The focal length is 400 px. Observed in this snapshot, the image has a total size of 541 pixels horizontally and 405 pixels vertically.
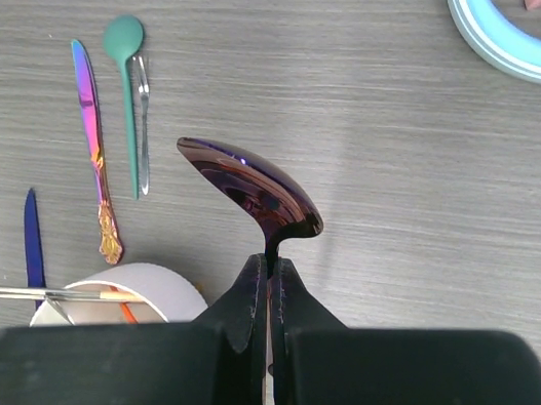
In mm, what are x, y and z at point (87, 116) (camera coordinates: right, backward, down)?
(-184, -410, -87)

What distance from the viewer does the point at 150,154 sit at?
403 millimetres

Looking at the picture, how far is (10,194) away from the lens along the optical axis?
440mm

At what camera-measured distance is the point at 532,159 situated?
1.096ft

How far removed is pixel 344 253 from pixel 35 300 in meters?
0.344

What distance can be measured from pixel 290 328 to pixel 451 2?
34.2 centimetres

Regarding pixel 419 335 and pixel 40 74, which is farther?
pixel 40 74

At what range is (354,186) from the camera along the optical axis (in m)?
0.366

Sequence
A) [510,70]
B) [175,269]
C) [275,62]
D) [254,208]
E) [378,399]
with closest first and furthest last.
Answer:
[378,399]
[254,208]
[510,70]
[275,62]
[175,269]

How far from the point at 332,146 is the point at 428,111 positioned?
0.289 ft

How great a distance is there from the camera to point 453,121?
0.344 metres

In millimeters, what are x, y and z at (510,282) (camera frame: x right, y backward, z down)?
(212, -345, 71)

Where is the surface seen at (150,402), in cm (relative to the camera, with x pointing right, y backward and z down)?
(-0.9, -3.0, 1.5)

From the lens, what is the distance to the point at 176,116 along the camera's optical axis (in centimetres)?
39.4

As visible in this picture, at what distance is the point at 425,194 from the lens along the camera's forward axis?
0.354m

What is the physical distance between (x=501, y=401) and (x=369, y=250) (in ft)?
1.139

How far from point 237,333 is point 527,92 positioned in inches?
14.03

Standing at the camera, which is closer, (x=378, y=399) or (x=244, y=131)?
(x=378, y=399)

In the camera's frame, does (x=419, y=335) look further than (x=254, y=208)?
No

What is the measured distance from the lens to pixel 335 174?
368 mm

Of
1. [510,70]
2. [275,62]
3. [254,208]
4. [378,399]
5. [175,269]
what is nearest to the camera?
[378,399]

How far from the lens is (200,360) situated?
3.6 centimetres

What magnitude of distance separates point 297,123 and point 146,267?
0.627 ft
